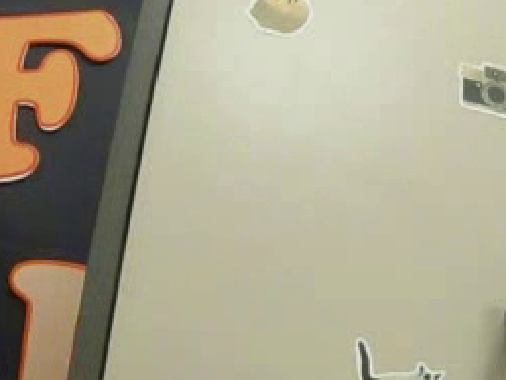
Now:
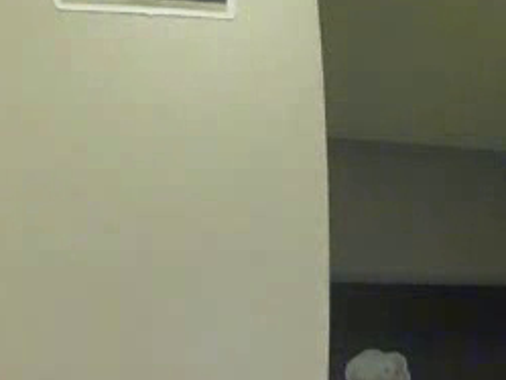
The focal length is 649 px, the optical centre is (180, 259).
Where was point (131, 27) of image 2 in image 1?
[492, 126]
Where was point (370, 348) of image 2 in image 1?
hidden
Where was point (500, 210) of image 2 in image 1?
out of view
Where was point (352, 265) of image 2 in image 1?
hidden
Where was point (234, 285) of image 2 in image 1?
out of view
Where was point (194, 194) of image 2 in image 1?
out of view
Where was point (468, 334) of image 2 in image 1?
out of view
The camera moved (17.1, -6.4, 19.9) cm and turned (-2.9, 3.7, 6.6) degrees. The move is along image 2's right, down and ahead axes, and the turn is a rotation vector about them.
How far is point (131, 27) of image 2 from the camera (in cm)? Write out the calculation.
Match in image 1: (492, 126)
Lens distortion: too large to triangulate
Depth ≈ 16.7 cm
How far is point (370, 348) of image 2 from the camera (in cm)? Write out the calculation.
Match in image 1: hidden, so can't triangulate
Depth ≈ 46.2 cm
